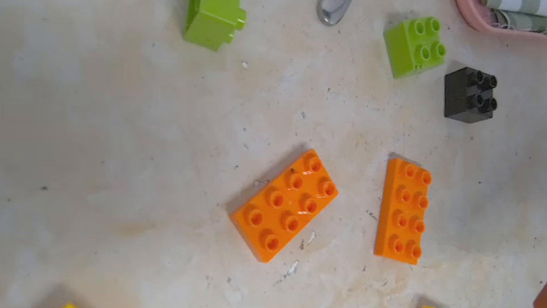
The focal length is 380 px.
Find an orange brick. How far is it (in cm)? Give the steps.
Position in the image: (270, 219)
Opposite edges: (246, 241), (327, 173)
Apparent size = √((327 − 246)² + (241 − 173)²) = 106 px
True size ≈ 6.3 cm
Depth = focal length × true size ÷ apparent size = 380 × 6.3 ÷ 106 = 22.6 cm
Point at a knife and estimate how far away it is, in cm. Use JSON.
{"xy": [335, 1], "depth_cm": 24.7}
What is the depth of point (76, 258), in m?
0.176
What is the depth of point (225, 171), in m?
0.211
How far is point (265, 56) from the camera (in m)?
0.226
